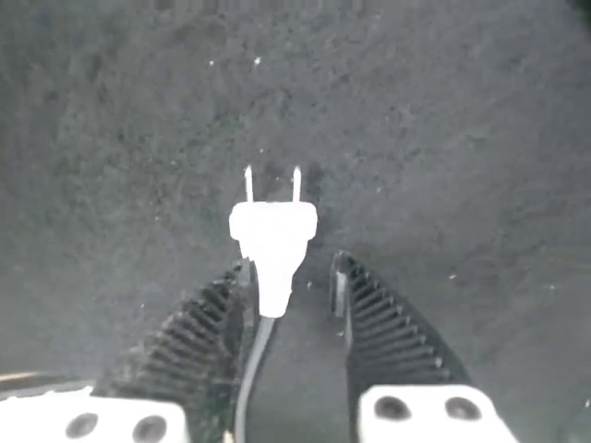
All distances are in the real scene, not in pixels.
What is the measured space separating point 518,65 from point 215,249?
99 mm

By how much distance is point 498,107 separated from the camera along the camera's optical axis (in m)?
0.114

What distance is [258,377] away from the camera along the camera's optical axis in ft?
0.496

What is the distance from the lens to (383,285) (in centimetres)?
11.0

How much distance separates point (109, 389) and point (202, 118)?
0.069 meters

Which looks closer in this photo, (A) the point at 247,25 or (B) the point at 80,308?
(A) the point at 247,25

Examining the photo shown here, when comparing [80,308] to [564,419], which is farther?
[564,419]

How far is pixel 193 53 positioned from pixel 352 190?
5.7 centimetres

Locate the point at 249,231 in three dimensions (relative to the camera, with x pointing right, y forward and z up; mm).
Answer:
(-11, 117, -4)

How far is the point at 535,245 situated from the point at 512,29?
6.5 cm

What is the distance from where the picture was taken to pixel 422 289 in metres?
0.137

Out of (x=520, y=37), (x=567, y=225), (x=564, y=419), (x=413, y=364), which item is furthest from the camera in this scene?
(x=564, y=419)

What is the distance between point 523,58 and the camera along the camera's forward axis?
4.29 inches

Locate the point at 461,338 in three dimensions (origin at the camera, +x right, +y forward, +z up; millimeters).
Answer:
(59, 145, -42)

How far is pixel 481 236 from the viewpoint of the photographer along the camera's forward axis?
5.09 inches

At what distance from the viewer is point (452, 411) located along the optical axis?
75 millimetres

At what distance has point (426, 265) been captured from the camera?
5.24 inches

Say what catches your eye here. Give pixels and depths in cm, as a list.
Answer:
- white plug (273, 231): 11.7 cm
